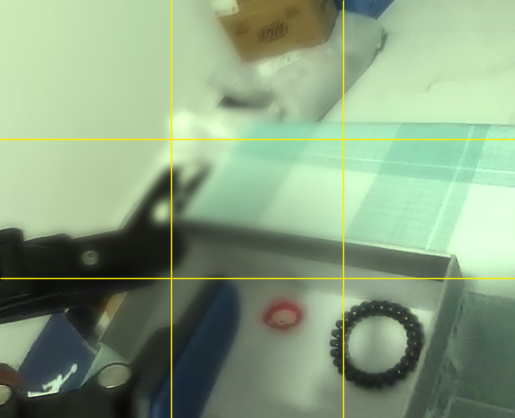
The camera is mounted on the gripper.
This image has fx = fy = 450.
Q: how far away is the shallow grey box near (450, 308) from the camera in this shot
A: The camera is 16.8 centimetres from the shallow grey box near (450, 308).
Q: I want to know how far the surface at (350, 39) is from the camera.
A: That's 109.3 centimetres.
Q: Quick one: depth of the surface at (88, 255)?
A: 14.7 centimetres, roughly.
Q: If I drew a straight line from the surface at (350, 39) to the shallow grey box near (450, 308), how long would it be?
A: The distance is about 105.2 centimetres.
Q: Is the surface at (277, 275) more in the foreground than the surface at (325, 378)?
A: Nope.
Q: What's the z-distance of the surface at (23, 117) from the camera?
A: 89.8 centimetres.
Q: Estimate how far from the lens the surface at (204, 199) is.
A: Depth: 38.8 centimetres.
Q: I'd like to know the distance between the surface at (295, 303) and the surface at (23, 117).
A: About 87.2 centimetres.
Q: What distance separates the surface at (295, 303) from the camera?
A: It's 27.1 centimetres away.
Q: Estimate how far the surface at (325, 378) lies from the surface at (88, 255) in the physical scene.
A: Looks like 14.5 centimetres.
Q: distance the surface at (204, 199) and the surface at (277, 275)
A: Straight line: 13.2 centimetres.
